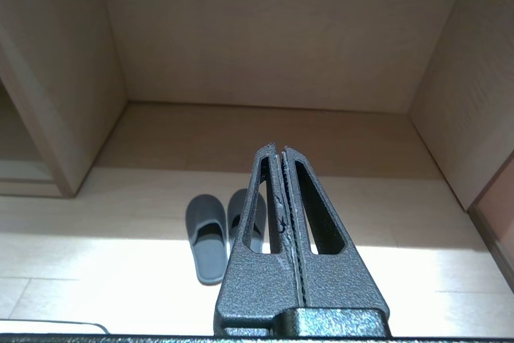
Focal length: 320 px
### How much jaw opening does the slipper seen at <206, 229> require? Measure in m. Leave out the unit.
0.095

